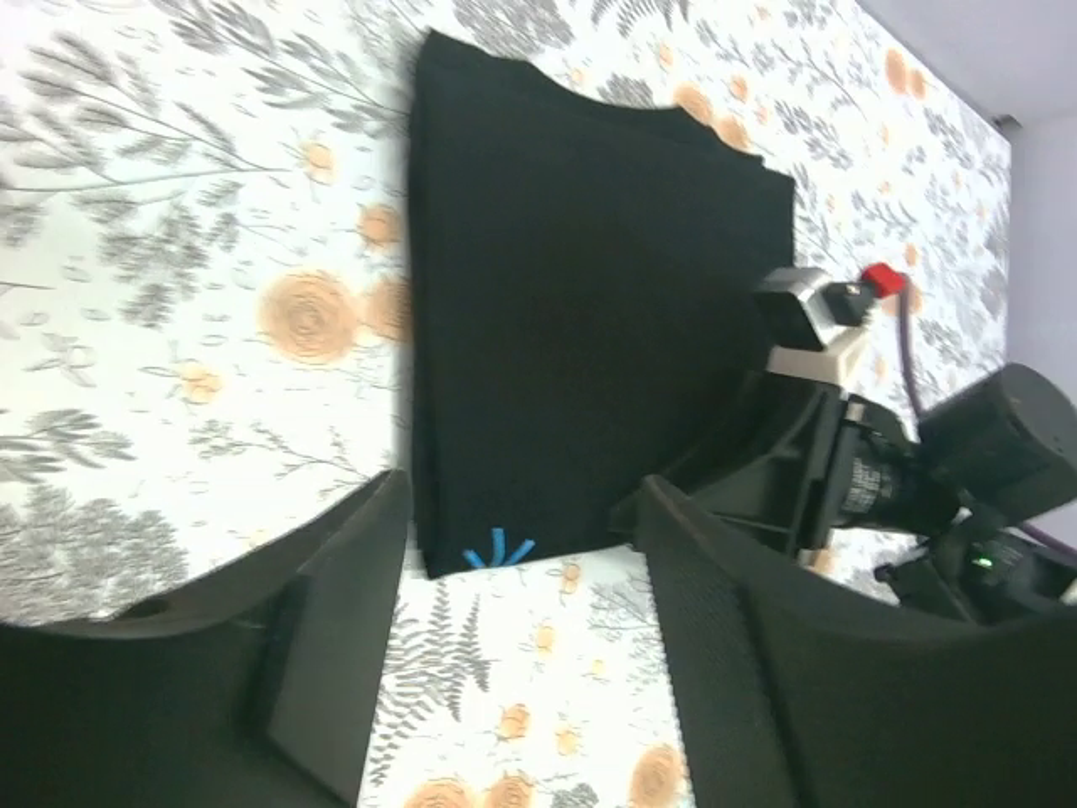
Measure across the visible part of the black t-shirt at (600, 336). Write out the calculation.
True size ≈ 24.4 cm
Edge pixels: (600, 103), (600, 546)
Size in the image = 546 − 103 = 443 px
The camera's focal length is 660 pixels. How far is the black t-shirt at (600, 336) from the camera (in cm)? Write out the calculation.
Depth = focal length × true size / size in the image = 660 × 24.4 / 443 = 36.4 cm
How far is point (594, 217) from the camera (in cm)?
36.0
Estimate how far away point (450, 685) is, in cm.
31.3
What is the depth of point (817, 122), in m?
0.51
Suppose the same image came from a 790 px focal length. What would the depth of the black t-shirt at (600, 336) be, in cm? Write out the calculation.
Depth = focal length × true size / size in the image = 790 × 24.4 / 443 = 43.5 cm
